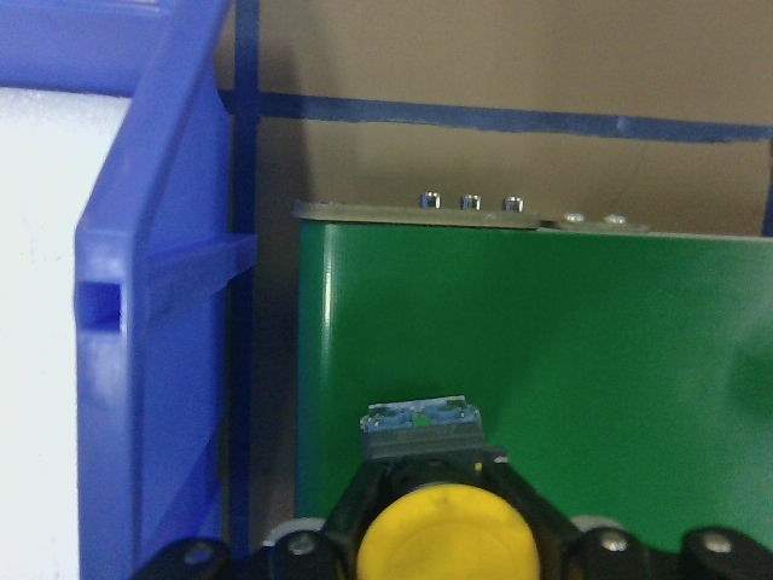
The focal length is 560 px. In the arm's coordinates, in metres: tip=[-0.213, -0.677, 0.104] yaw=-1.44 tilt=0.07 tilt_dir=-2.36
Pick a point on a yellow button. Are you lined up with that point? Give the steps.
Yellow button: at (449, 531)
Where the gripper would land: (433, 492)
Error right in the image ≈ 0.000 m
Error up in the image ≈ 0.010 m, after correcting for the viewing angle (in raw pixels, the point is below the landing spot)
Image right, in the arm's axes = (cos(yaw), sin(yaw)) = (cos(-1.44), sin(-1.44)) = (0.130, -0.991)
Image up, in the arm's axes = (-sin(yaw), cos(yaw)) = (0.991, 0.130)
Move = error right × image right + error up × image up = 0.000 × (0.130, -0.991) + 0.010 × (0.991, 0.130) = (0.010, 0.001) m
Target = tip + move = (-0.213, -0.677) + (0.010, 0.001) = (-0.203, -0.676) m
Length of the move = √(0.010² + 0.001²) = 0.010 m
Lined up (within 0.02 m)? 0.010 < 0.02, so yes
